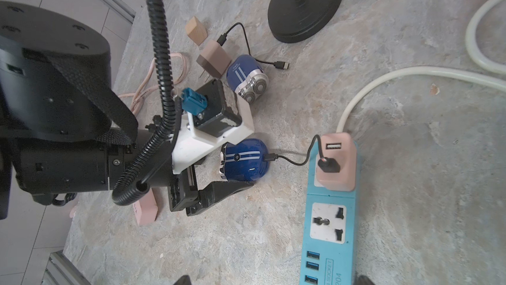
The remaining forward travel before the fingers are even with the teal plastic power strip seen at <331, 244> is 0.08 m.
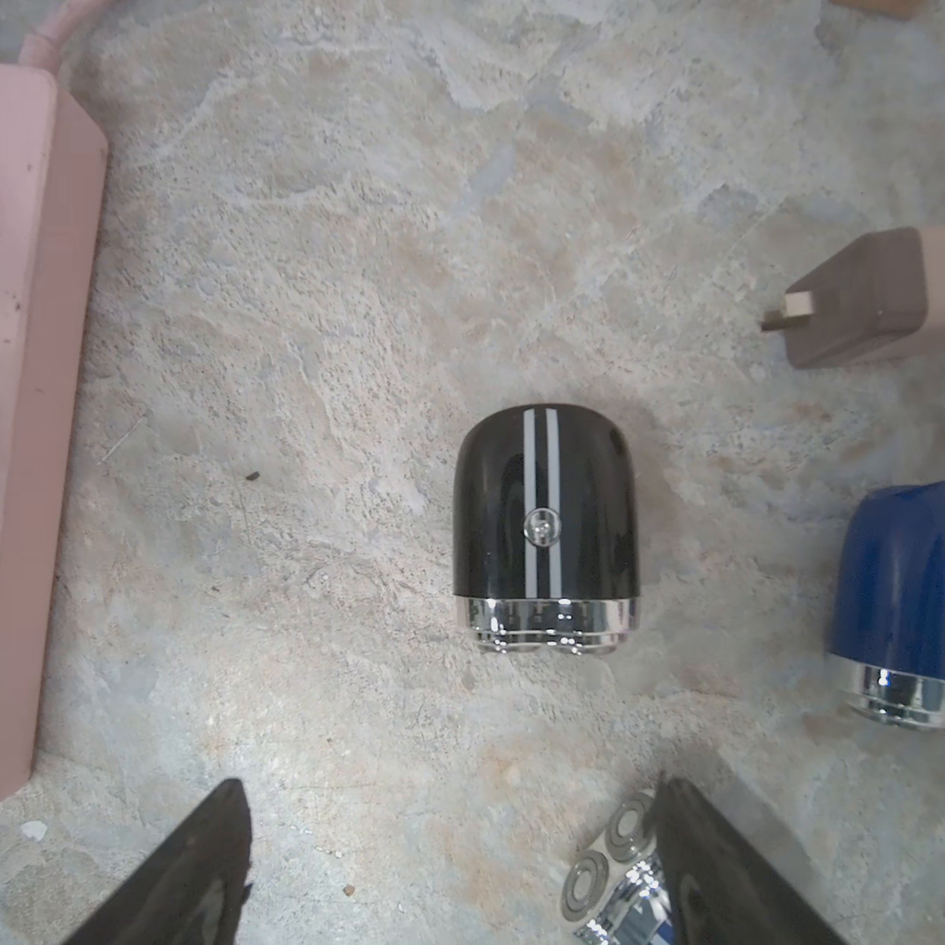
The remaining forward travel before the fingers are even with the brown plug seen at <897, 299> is 0.09 m.
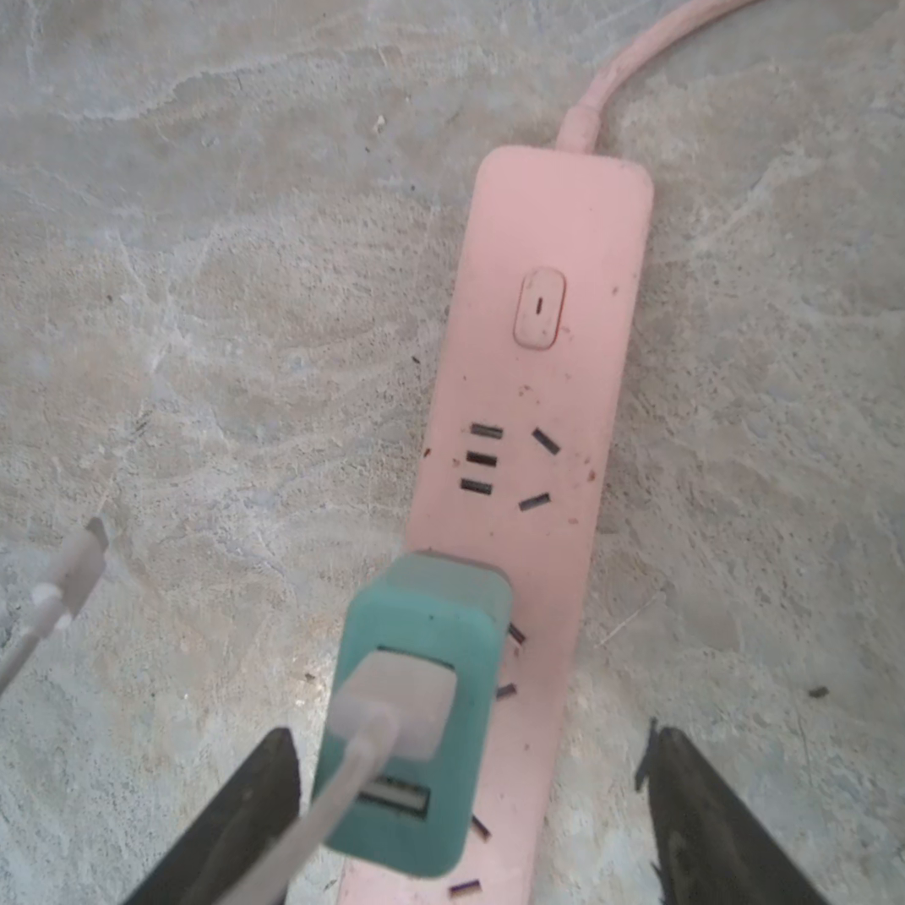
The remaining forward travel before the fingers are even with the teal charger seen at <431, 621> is 0.01 m.
